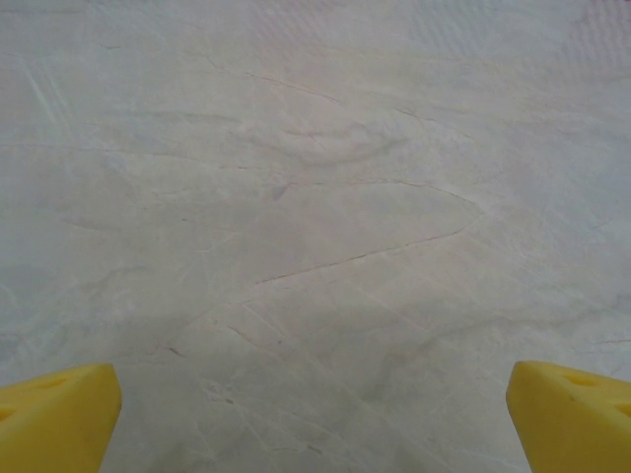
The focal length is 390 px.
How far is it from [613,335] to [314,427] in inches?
5.01

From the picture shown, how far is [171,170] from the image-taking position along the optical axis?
19.6 centimetres

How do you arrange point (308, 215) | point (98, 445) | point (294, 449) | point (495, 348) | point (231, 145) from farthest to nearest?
point (231, 145), point (308, 215), point (495, 348), point (294, 449), point (98, 445)

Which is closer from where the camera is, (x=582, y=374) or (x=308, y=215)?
(x=582, y=374)

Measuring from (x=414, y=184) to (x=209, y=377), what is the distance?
13.5cm

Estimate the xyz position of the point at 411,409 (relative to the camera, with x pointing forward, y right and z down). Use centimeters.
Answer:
(13.3, 3.5, 5.9)

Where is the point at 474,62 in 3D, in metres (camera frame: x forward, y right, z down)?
(0.286, 0.123, -0.131)

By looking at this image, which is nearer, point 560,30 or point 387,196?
point 387,196

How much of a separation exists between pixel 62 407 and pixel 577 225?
22.0 centimetres

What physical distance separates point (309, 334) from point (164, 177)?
10.8cm

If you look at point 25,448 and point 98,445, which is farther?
point 98,445

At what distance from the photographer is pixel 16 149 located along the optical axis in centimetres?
19.9

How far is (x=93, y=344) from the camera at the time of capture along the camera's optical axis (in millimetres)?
140

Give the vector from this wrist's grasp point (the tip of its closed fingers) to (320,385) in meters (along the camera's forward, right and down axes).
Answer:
(0.044, 0.003, 0.017)

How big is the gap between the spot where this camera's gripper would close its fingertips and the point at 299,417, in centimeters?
4.5

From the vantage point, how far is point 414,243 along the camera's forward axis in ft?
0.583

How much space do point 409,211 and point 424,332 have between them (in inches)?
2.49

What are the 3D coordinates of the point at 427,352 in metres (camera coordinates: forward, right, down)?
(0.146, 0.045, 0.043)

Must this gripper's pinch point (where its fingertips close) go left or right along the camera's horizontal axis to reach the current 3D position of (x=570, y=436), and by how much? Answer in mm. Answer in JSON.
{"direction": "right", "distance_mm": 49}

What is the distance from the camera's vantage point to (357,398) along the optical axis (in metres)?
0.135

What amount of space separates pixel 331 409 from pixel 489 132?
0.189m

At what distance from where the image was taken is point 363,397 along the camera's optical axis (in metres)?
0.135

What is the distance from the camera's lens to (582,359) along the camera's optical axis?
0.148 m

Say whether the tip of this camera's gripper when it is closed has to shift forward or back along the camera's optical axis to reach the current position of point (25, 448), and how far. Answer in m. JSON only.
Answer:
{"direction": "back", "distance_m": 0.028}

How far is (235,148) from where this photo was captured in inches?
8.27

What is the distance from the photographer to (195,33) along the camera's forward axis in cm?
28.6

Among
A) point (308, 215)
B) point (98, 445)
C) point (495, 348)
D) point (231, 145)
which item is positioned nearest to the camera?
point (98, 445)
